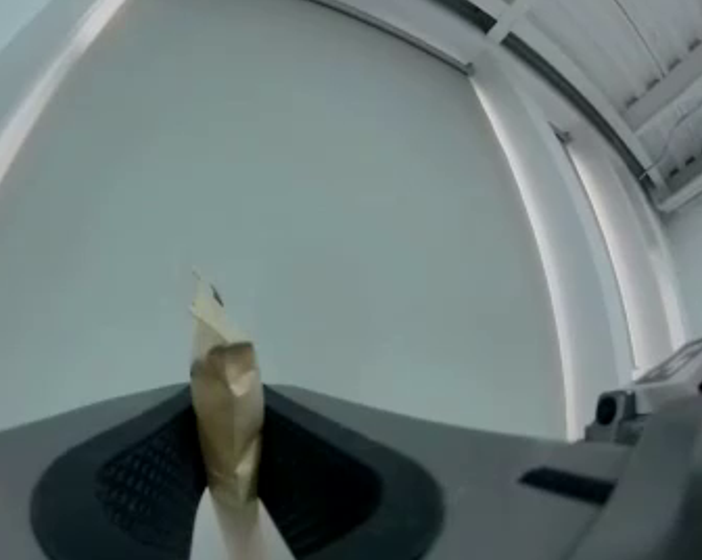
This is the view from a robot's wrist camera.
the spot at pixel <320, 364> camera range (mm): 551
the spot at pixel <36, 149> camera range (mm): 340
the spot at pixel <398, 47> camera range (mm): 1233
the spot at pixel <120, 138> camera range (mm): 445
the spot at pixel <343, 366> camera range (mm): 576
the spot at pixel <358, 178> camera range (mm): 757
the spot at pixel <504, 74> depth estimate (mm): 1375
